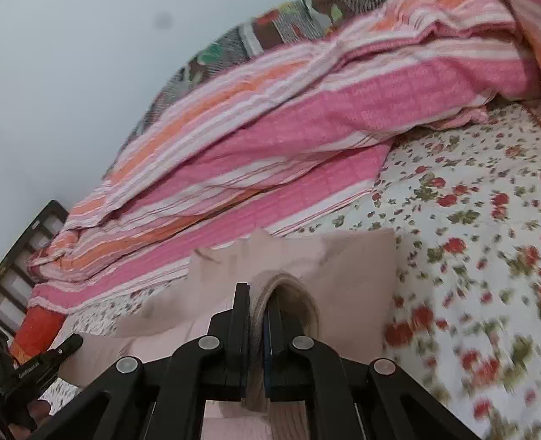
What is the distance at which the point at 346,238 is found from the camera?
9.79 inches

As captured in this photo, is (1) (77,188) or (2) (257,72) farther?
(1) (77,188)

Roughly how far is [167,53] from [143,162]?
1.217 feet

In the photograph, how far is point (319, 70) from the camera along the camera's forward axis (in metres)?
0.307

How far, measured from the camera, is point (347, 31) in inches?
12.30

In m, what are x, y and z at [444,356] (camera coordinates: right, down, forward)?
(0.120, 0.091, 0.132)

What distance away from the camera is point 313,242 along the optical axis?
28.0 centimetres

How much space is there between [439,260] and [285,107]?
26.3cm

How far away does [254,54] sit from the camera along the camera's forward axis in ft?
1.288

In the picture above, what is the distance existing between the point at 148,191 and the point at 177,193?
0.072 metres

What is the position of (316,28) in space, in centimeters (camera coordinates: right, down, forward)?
(8.4, -33.2, 36.4)

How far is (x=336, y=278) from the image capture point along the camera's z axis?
0.209m

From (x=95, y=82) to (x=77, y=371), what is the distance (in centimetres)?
82.8

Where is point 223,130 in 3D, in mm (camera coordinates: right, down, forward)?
(-66, -128, 358)

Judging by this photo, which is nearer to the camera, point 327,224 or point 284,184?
point 327,224

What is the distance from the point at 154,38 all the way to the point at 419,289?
0.772 metres

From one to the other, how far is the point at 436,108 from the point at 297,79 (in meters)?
0.189

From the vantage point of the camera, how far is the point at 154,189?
448 mm

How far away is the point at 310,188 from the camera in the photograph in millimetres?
369

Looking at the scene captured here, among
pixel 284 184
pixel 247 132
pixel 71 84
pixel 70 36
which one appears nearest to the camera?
pixel 247 132

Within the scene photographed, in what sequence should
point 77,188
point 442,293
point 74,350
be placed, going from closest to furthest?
point 442,293 → point 74,350 → point 77,188

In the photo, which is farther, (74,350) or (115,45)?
(115,45)

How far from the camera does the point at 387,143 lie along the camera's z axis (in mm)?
344
